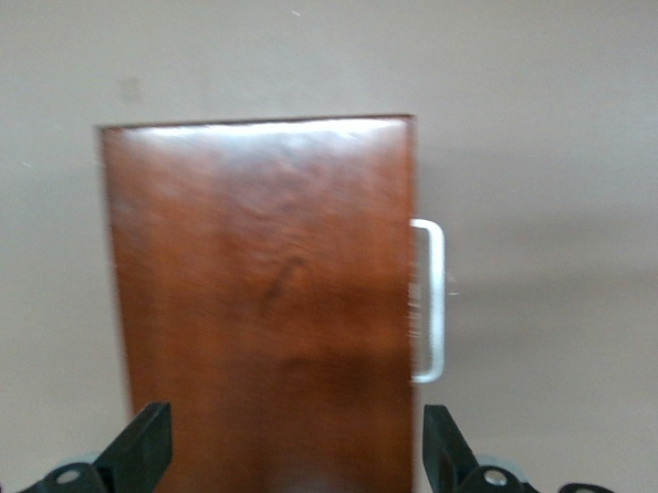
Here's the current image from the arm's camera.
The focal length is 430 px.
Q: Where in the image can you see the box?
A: [261, 315]
